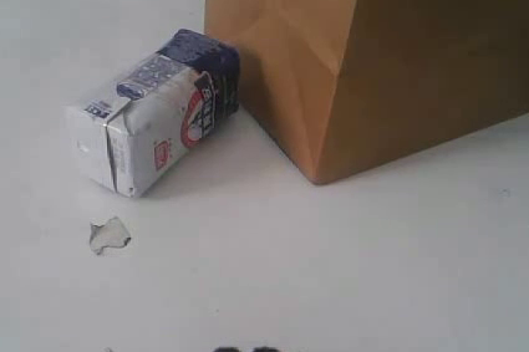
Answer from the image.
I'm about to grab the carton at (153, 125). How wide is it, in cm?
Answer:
Looks like 5.2 centimeters.
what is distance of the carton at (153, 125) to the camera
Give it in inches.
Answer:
That's 12.1 inches.
